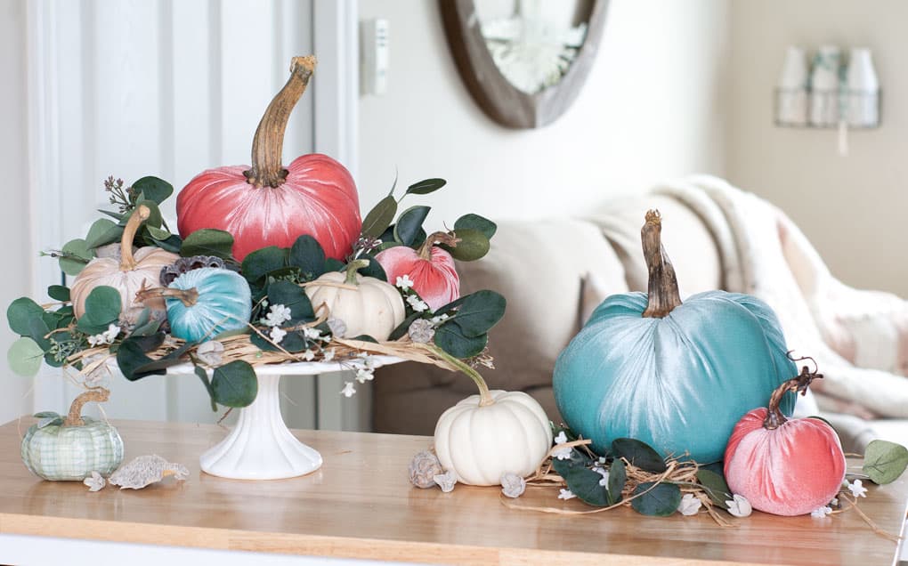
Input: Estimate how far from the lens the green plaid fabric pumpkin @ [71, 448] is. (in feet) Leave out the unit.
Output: 5.9
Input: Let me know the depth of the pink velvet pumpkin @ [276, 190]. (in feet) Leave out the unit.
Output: 6.0
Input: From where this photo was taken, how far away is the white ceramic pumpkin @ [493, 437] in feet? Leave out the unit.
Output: 5.8
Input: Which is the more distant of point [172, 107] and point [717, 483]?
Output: point [172, 107]
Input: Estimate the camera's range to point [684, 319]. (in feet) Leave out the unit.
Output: 5.8
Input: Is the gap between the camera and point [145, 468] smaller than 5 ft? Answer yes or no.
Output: no
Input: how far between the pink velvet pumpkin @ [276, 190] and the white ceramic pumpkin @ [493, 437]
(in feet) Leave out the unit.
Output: 1.1
